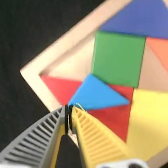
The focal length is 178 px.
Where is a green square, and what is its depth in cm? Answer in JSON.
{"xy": [117, 59], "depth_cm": 13.1}
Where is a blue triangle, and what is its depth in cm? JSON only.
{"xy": [97, 95], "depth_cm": 12.8}
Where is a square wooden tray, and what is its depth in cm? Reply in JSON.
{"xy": [30, 75], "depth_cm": 13.5}
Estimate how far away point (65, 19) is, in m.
0.14
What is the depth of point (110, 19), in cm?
13.0
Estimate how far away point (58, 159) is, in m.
0.14
